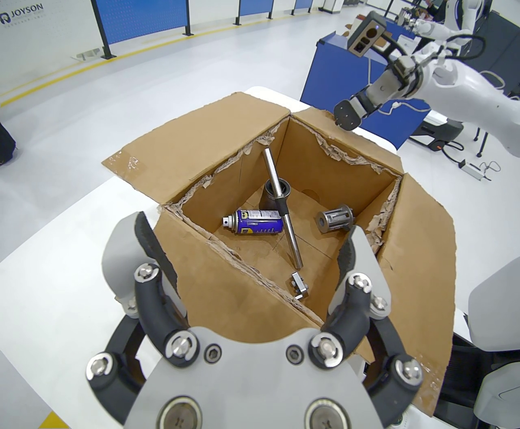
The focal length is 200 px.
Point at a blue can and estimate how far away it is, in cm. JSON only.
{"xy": [254, 221], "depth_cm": 35.1}
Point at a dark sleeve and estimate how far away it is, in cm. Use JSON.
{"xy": [270, 196], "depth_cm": 36.2}
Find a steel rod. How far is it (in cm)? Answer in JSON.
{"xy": [282, 206], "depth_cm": 35.2}
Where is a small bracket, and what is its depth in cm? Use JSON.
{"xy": [298, 285], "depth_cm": 32.4}
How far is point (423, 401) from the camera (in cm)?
15.9
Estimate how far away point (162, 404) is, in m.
0.047
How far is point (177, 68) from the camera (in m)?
2.258
